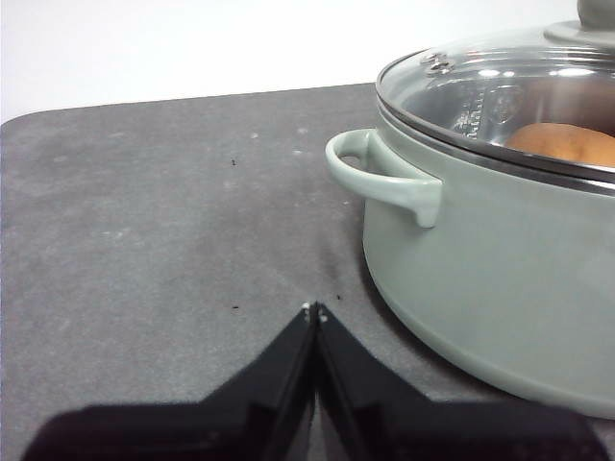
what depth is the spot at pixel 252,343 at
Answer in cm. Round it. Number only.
28

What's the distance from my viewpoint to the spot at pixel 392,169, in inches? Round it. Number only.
9

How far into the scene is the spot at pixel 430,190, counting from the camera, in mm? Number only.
195

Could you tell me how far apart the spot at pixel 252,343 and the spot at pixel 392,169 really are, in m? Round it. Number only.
0.15

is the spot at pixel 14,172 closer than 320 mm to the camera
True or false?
False

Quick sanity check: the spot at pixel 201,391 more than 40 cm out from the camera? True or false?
False

